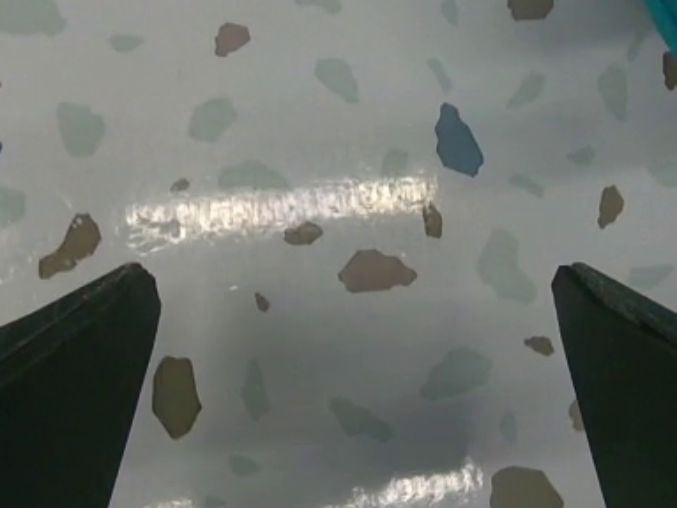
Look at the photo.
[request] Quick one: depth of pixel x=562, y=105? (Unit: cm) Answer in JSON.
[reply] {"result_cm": 20.1}
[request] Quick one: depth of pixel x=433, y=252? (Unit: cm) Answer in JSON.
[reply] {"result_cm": 19.4}
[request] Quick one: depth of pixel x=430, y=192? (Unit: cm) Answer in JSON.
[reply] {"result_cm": 19.5}
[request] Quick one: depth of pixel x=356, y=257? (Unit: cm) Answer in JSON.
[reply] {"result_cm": 19.2}
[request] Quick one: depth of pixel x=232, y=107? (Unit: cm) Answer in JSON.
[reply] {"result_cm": 19.0}
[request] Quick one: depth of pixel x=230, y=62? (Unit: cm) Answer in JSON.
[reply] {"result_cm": 19.1}
